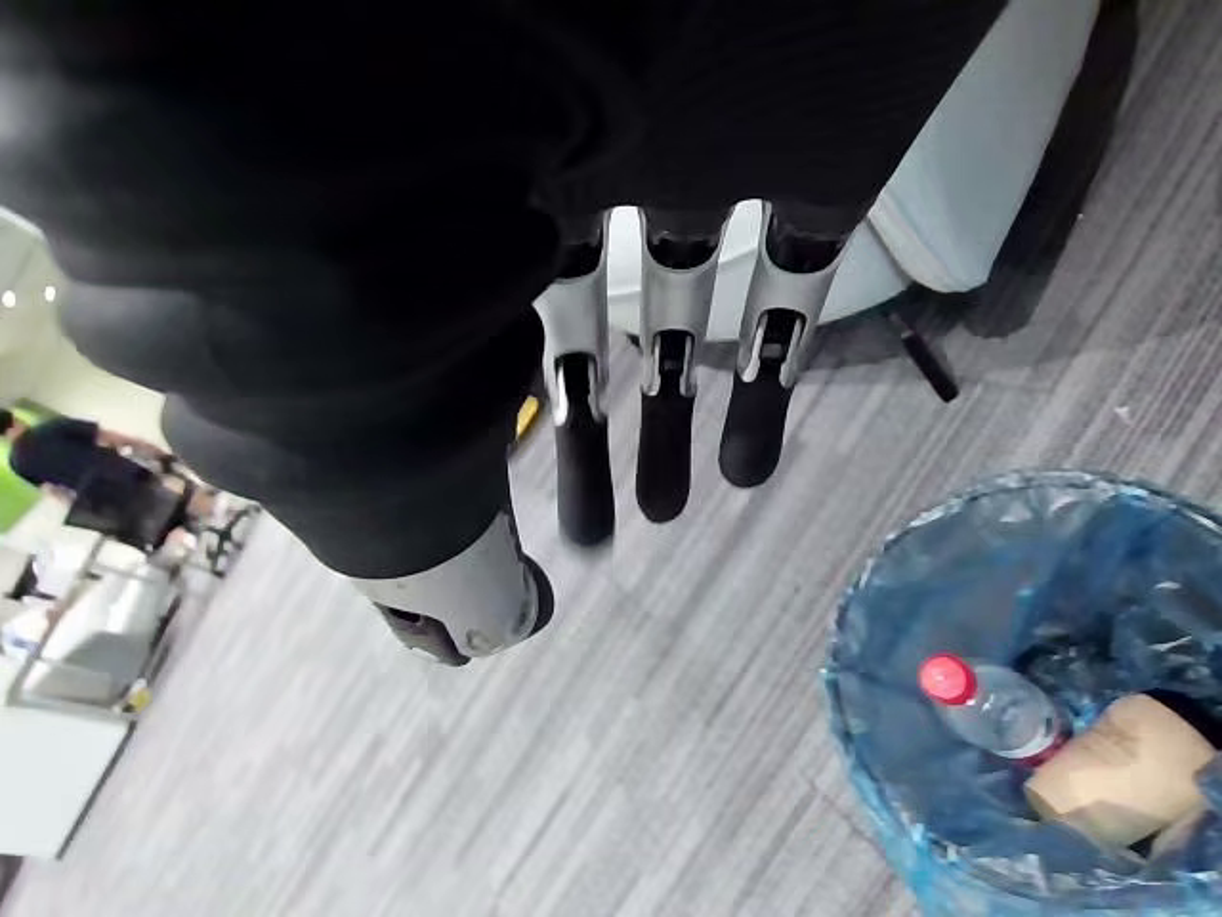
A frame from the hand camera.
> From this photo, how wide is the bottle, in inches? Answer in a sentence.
In reality, the bottle is 2.4 inches wide.
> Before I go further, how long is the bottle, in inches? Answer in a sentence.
The object referred to as the bottle is roughly 4.1 inches long.
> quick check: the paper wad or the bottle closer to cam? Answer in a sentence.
Between the bottle and the paper wad, the nearer to the camera turns out to be the paper wad.
